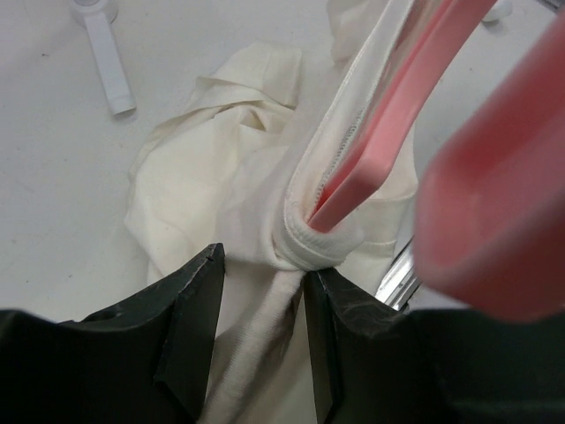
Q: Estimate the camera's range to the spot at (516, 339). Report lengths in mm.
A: That's 33 mm.
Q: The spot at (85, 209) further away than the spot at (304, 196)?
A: Yes
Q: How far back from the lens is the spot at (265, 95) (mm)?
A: Around 452 mm.
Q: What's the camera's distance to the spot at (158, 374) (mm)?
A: Close to 68 mm.
